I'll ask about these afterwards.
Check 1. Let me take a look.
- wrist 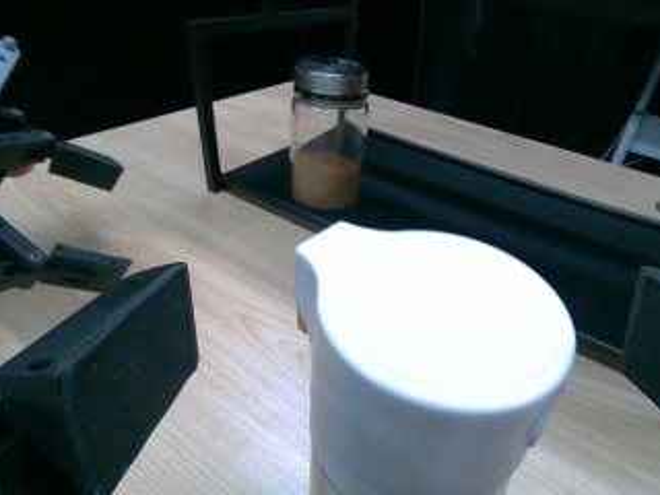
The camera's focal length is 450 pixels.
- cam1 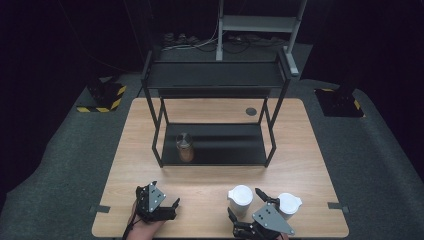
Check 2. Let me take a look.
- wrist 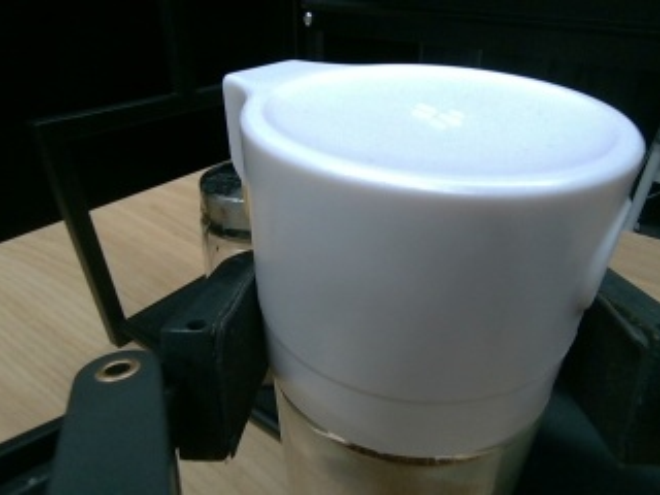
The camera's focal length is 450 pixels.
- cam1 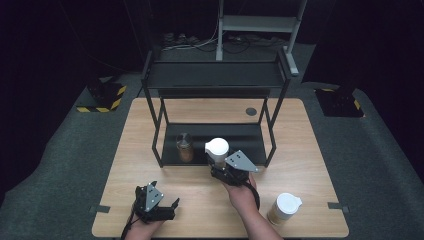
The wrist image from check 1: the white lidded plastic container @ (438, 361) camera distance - 8.1 centimetres
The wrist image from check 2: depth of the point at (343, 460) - 6.6 centimetres
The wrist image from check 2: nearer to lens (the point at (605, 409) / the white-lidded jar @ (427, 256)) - the white-lidded jar @ (427, 256)
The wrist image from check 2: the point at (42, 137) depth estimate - 21.0 centimetres
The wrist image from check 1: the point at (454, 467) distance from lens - 8.1 centimetres
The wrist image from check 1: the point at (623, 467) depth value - 19.0 centimetres
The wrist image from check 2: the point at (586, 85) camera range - 173.5 centimetres
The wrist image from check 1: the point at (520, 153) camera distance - 49.0 centimetres
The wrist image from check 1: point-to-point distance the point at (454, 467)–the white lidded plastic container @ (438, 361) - 2.0 centimetres
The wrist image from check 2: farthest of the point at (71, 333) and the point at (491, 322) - the point at (71, 333)
